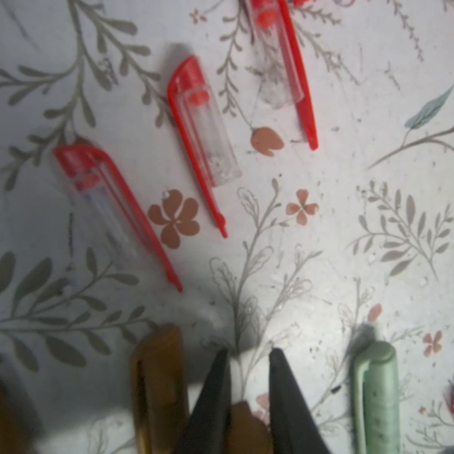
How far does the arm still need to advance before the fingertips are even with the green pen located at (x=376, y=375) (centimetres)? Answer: 0.7 cm
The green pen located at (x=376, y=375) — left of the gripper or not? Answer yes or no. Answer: no
